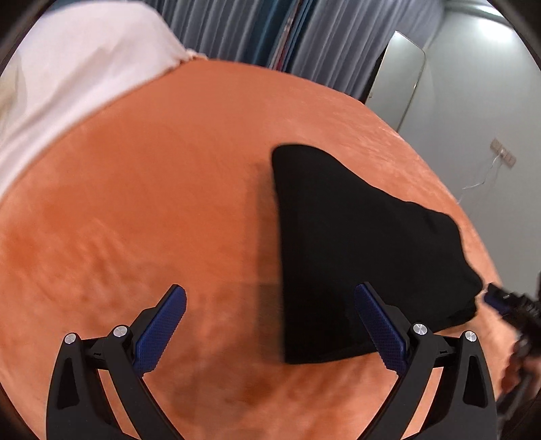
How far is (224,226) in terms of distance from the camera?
204 mm

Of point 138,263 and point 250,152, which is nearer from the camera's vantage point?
point 138,263

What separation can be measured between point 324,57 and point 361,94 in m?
0.520

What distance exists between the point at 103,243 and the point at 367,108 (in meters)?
1.461

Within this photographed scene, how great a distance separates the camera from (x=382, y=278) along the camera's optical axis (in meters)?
0.171

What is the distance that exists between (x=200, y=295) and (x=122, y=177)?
0.187 meters

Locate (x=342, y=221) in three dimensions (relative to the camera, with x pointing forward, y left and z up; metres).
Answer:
(0.198, -0.072, 0.005)

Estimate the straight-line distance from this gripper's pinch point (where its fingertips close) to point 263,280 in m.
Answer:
0.047

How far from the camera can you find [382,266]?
0.587 ft

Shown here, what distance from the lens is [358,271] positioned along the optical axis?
0.168 meters

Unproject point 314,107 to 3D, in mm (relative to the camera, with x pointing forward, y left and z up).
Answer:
(646, -160, 419)

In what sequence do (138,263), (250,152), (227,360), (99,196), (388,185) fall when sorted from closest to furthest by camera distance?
(227,360) < (138,263) < (99,196) < (250,152) < (388,185)

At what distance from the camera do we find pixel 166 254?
6.51 inches

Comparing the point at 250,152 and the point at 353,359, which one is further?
the point at 250,152

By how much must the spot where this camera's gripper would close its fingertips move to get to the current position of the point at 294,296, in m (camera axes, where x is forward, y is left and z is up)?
(0.024, -0.019, -0.019)

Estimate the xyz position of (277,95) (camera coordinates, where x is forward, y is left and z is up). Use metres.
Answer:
(0.629, -0.029, 0.453)

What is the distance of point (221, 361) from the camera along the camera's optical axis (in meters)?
0.122

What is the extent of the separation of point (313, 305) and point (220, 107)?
469mm

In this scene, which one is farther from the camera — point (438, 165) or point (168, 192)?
point (438, 165)

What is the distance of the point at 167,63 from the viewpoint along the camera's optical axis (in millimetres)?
631

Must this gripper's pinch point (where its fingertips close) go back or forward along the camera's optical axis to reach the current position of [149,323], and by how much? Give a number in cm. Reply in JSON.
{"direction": "back", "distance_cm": 5.8}

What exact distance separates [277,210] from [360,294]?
0.152m

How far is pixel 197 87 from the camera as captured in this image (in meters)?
0.529

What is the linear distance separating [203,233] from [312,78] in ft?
6.408

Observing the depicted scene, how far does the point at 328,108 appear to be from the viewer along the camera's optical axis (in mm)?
697

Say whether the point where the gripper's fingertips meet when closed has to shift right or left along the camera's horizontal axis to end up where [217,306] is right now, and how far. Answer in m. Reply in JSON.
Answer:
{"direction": "left", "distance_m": 0.039}

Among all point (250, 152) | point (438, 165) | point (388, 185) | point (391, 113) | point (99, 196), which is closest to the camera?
point (99, 196)
